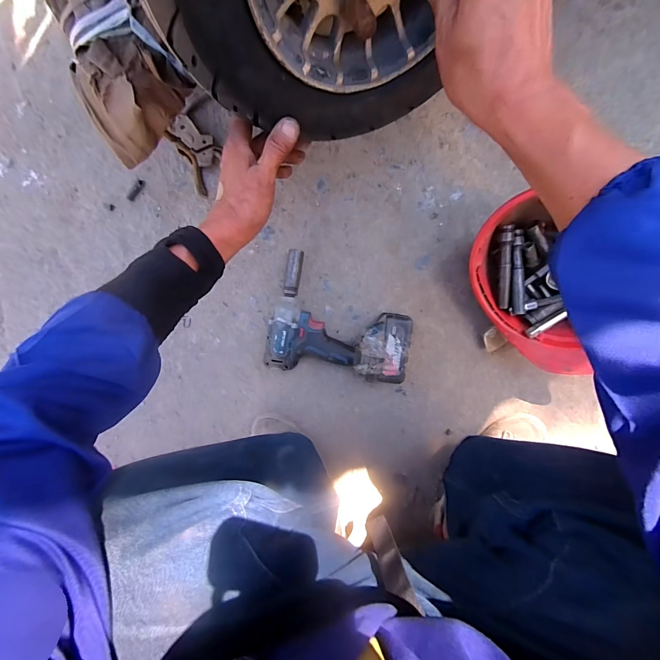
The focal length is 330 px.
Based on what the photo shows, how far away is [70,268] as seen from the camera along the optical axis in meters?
0.65

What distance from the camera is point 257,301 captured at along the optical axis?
2.022 feet

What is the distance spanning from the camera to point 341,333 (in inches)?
24.02

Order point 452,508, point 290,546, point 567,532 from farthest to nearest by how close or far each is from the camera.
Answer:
point 452,508, point 290,546, point 567,532

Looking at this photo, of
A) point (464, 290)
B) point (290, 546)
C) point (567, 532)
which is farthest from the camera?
point (464, 290)

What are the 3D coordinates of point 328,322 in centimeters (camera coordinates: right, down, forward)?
(-0.3, -1.3, 60.8)

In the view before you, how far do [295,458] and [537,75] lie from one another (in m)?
0.50

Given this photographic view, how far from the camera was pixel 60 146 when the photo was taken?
616mm

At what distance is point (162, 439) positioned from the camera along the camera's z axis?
2.143 ft

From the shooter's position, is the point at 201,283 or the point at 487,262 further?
the point at 487,262

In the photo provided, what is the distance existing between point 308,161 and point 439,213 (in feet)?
0.81

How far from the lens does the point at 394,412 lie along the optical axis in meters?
0.61

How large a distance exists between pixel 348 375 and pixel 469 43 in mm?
483

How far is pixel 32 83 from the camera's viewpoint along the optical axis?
0.61m

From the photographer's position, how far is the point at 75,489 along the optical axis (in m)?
0.22

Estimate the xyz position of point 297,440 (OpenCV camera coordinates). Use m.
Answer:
(-0.053, 0.179, 0.540)

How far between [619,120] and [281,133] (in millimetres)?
569

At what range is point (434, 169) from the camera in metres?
0.57

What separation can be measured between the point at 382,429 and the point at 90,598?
49.4 cm

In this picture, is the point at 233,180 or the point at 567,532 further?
the point at 233,180

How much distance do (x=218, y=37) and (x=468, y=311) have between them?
504 millimetres

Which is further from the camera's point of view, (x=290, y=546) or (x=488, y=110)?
(x=290, y=546)

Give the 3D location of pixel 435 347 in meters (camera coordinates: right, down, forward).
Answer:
(0.188, 0.031, 0.595)
